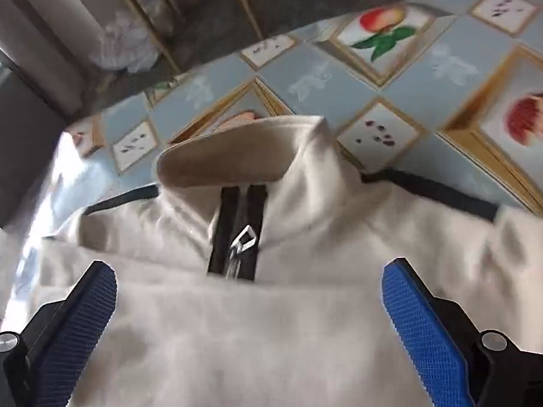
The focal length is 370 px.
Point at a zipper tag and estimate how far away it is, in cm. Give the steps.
Pixel: (245, 241)
Edge pixels: (225, 276), (252, 228)
Size in pixels = √((252 − 225)² + (276 − 228)²) = 55 px
True size ≈ 4.1 cm
Distance = focal length × true size ÷ size in pixels = 370 × 4.1 ÷ 55 = 27.6 cm
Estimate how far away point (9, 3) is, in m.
1.253
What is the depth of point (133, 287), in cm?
27.8
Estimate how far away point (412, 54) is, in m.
0.311
